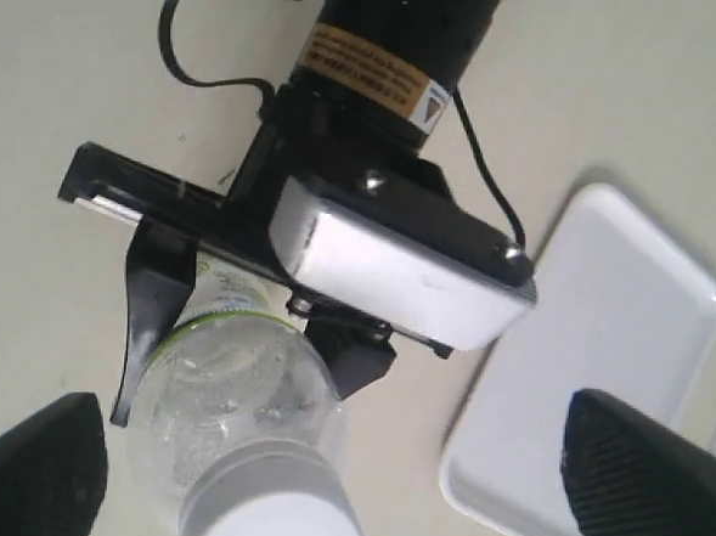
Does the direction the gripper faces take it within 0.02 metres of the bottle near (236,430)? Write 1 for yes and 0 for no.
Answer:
0
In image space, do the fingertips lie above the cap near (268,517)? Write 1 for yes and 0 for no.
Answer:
1
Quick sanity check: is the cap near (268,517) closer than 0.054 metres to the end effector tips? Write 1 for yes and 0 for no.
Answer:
1
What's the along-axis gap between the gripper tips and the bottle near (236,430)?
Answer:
around 0.033 metres
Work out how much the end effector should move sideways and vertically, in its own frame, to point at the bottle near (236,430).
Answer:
0.026 metres left, 0.022 metres down
